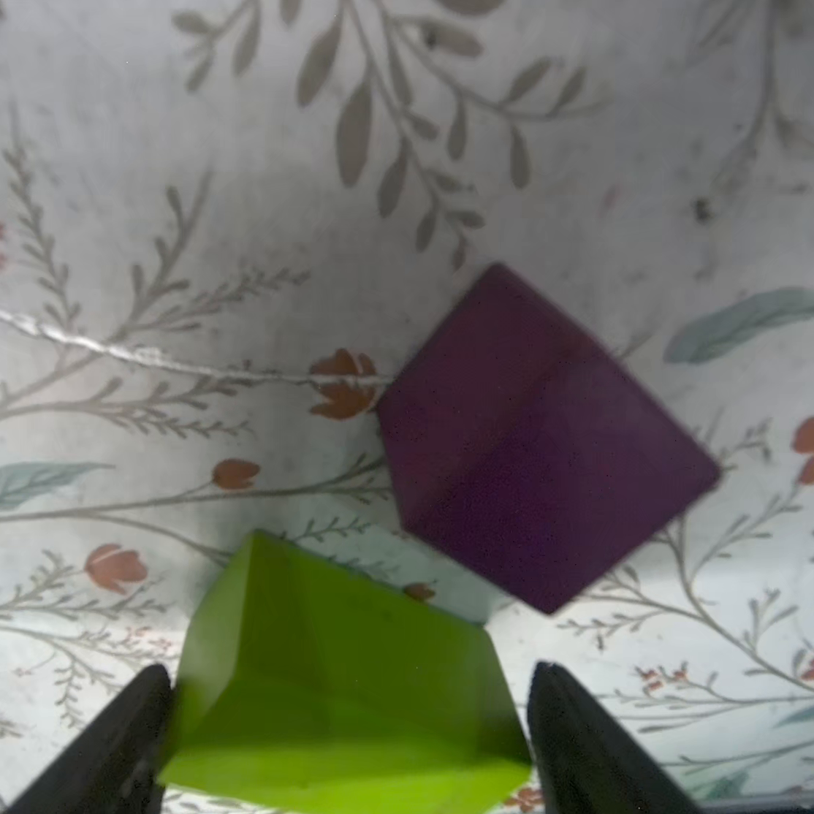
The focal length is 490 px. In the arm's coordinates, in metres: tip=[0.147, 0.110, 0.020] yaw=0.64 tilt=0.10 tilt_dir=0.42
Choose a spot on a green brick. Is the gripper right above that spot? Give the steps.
Green brick: at (345, 713)
Where the gripper would land: (363, 695)
Gap right in the picture ≈ -0.005 m
Gap up in the picture ≈ 0.015 m, ignoring height (the point only appears below the landing spot because of the viewpoint)
Picture right, in the arm's axes = (cos(yaw), sin(yaw)) = (cos(0.64), sin(0.64)) = (0.802, 0.597)
Picture up, in the arm's axes = (-sin(yaw), cos(yaw)) = (-0.597, 0.802)
Move = gap right × picture right + gap up × picture up = -0.005 × (0.802, 0.597) + 0.015 × (-0.597, 0.802) = (-0.013, 0.009) m
Goal = tip + move = (0.147, 0.110) + (-0.013, 0.009) = (0.134, 0.119) m
Length of the move = √((-0.013)² + 0.009²) = 0.016 m
Lined up (within 0.02 m)? 0.016 < 0.02, so yes
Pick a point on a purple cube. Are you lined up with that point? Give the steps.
Purple cube: at (544, 464)
Where the gripper would land: (363, 695)
Gap right in the picture ≈ 0.019 m
Gap up in the picture ≈ 0.058 m
Picture right, in the arm's axes = (cos(yaw), sin(yaw)) = (cos(0.64), sin(0.64)) = (0.802, 0.597)
Picture up, in the arm's axes = (-sin(yaw), cos(yaw)) = (-0.597, 0.802)
Move = gap right × picture right + gap up × picture up = 0.019 × (0.802, 0.597) + 0.058 × (-0.597, 0.802) = (-0.019, 0.058) m
Goal = tip + move = (0.147, 0.110) + (-0.019, 0.058) = (0.128, 0.168) m
Length of the move = √((-0.019)² + 0.058²) = 0.061 m
Lined up (within 0.02 m)? 0.061 ≥ 0.02, so no
